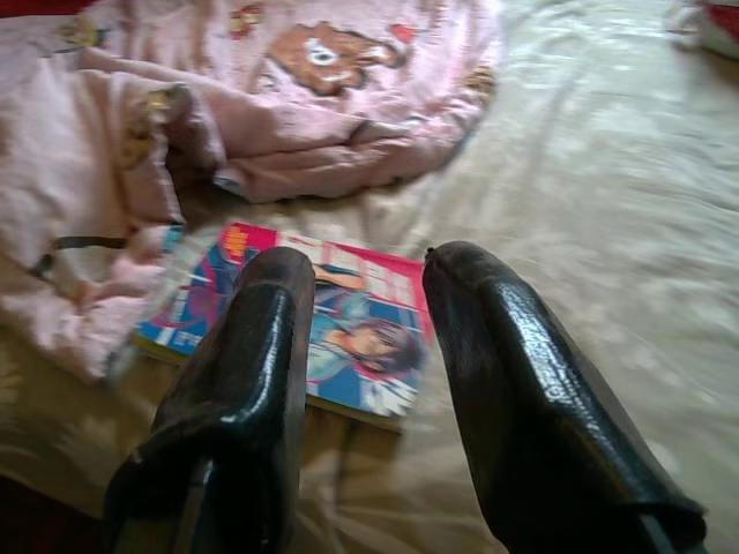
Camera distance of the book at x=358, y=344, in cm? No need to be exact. The camera sees the book at x=358, y=344 at a depth of 35 cm.
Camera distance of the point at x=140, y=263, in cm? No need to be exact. The camera sees the point at x=140, y=263 at a depth of 39 cm.
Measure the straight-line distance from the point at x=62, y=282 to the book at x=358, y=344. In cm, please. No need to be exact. The distance separating the point at x=62, y=282 and the book at x=358, y=344 is roughly 24 cm.
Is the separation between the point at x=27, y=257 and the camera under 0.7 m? yes
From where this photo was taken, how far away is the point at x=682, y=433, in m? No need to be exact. From where the picture was taken, the point at x=682, y=433 is about 0.30 m away.
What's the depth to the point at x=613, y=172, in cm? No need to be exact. The range from the camera to the point at x=613, y=172 is 51 cm.
